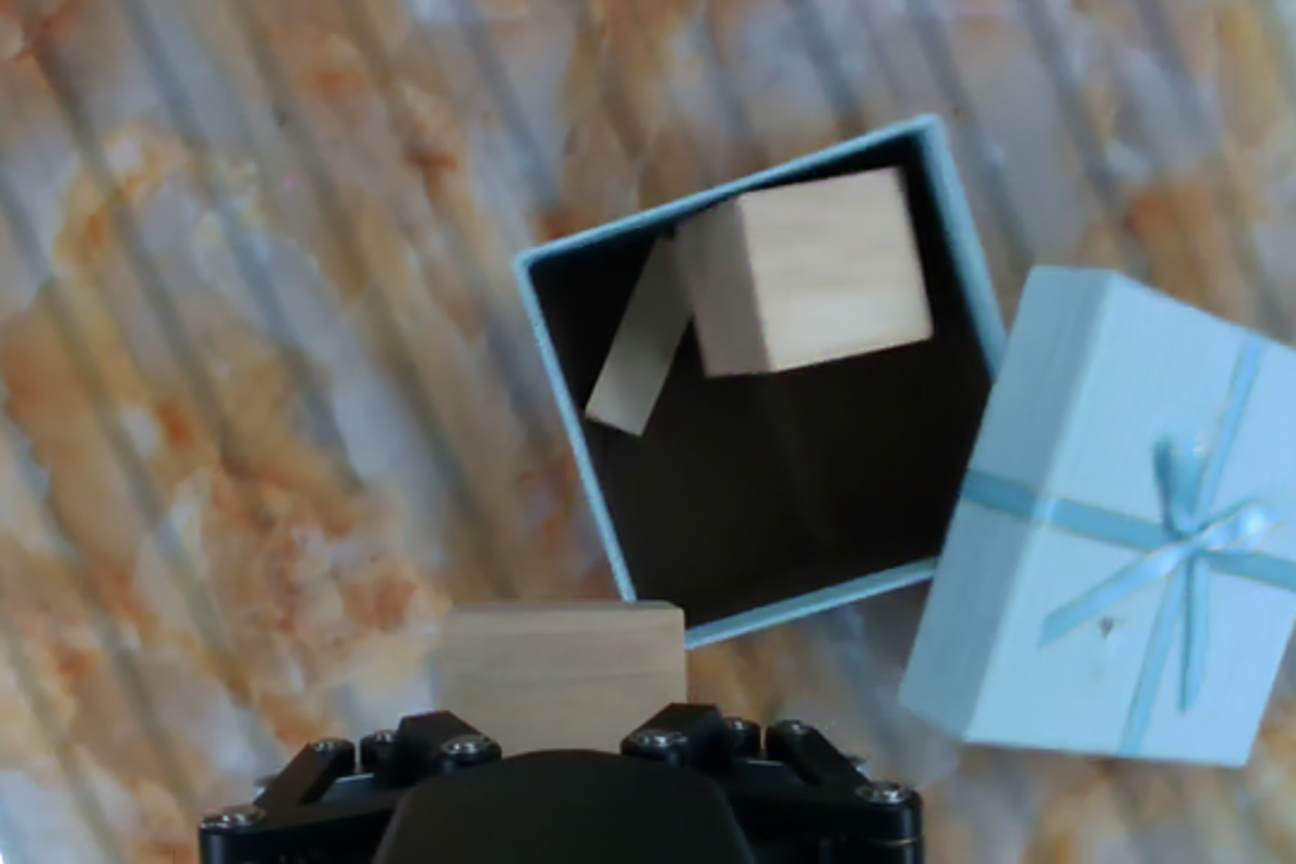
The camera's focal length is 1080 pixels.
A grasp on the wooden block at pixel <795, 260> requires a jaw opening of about 0.080 m.
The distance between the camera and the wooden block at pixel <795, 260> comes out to 0.357 m.
